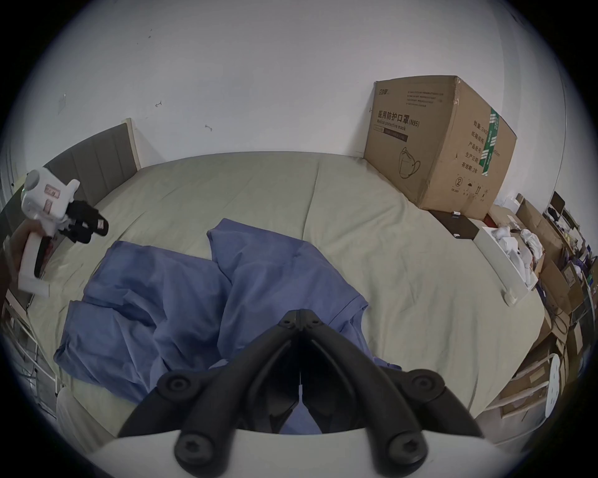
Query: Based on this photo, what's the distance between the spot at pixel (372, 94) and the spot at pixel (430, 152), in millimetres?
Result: 598 mm
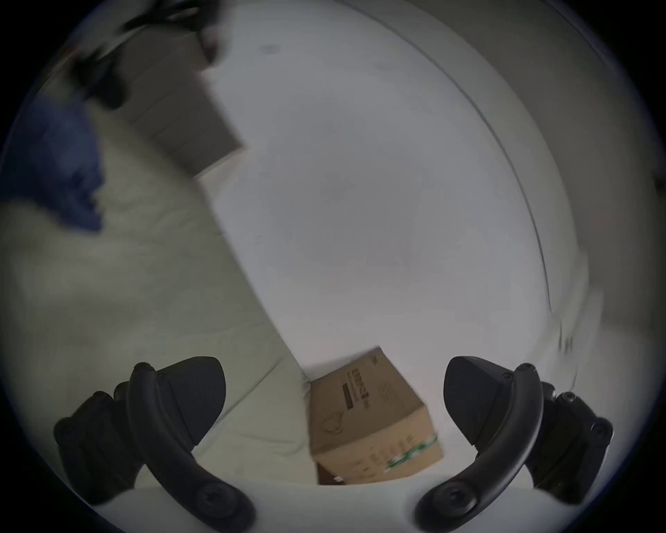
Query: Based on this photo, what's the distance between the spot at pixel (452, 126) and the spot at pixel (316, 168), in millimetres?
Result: 1342 mm
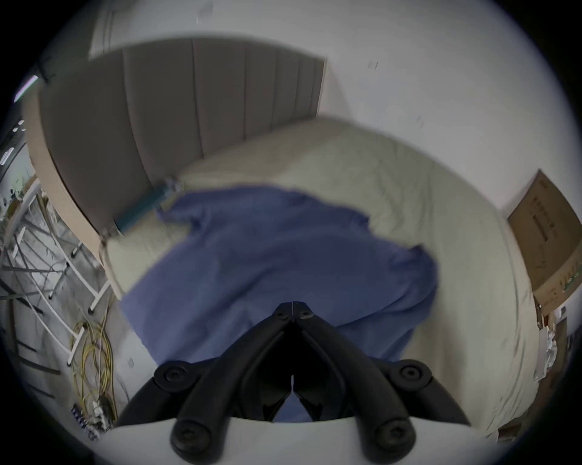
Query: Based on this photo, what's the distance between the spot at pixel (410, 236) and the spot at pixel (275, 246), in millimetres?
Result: 238 mm
